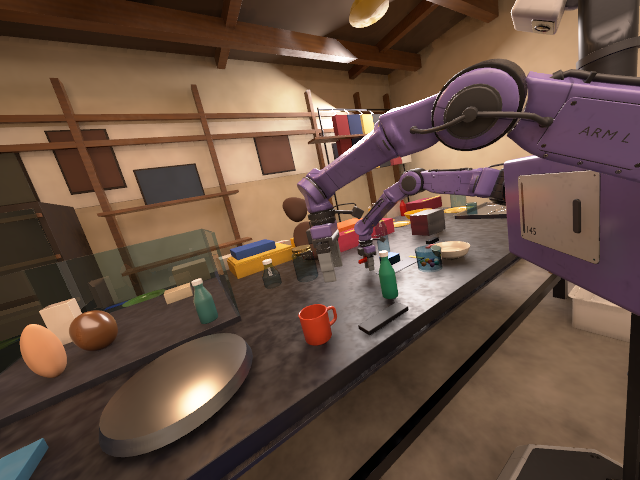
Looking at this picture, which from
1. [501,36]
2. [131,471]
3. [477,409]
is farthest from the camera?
[501,36]

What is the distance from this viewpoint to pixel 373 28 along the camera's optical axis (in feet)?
9.771

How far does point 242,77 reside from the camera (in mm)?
3055

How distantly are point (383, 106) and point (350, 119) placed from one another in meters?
1.419

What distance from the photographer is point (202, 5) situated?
214.4cm

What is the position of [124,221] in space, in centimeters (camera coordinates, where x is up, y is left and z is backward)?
(20.8, 219.4, -252.1)

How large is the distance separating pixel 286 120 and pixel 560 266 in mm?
3617

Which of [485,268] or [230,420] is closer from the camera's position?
[230,420]

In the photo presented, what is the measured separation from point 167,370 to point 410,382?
1.331 m

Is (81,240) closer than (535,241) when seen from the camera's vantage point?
No

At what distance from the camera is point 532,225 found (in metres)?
0.491

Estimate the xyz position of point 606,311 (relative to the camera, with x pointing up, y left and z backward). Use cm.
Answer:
(-43.2, -172.9, -135.6)

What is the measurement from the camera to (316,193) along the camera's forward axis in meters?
0.507

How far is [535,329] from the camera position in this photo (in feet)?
5.128

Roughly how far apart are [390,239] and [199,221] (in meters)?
2.421

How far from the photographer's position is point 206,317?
90.4 centimetres

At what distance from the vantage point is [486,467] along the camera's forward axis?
918 millimetres

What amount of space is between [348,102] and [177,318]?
4.204m

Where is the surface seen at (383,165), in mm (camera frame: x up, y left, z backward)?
(1282, -1092, -3866)

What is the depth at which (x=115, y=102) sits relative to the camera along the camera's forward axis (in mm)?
2424

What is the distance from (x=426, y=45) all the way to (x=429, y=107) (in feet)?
15.616

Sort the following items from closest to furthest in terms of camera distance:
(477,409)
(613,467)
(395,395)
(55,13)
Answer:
(613,467) → (477,409) → (395,395) → (55,13)

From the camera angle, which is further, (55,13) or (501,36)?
(501,36)
